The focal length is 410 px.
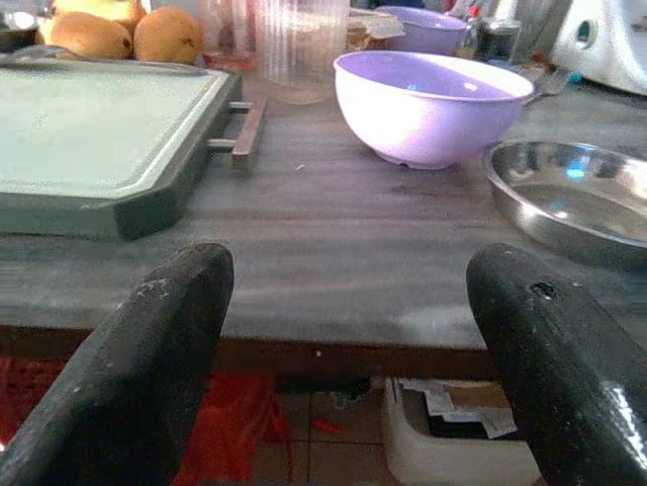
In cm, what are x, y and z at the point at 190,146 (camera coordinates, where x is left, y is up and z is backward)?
(8.2, 5.8, -24.7)

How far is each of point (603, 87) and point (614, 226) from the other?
1.480 feet

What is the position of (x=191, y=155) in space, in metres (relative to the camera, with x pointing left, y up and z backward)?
(0.079, 0.051, -0.241)

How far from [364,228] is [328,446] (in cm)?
75.5

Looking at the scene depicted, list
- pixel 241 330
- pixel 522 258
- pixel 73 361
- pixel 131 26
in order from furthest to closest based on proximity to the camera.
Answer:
pixel 131 26
pixel 241 330
pixel 522 258
pixel 73 361

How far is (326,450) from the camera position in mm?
838

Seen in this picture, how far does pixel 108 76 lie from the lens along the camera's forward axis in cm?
36.8

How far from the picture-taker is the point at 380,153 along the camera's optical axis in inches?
11.63

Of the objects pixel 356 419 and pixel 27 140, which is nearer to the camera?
pixel 27 140

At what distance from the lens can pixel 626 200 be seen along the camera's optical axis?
263 millimetres

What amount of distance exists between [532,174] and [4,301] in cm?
29.2

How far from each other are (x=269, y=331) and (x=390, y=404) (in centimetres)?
62.2

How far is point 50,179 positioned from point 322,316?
0.152m

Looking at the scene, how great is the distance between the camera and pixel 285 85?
0.397 m

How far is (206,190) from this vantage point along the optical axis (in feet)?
0.804

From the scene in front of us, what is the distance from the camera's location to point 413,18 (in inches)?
23.88

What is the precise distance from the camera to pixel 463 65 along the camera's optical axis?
0.332m

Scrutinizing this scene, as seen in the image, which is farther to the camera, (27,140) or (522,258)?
(27,140)

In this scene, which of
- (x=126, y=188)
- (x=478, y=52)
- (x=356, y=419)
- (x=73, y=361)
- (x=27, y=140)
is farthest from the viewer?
(x=356, y=419)

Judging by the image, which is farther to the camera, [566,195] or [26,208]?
[566,195]

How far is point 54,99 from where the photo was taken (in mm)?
306

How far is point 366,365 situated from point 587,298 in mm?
121

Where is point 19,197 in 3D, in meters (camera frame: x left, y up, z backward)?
(0.141, 0.020, -0.187)
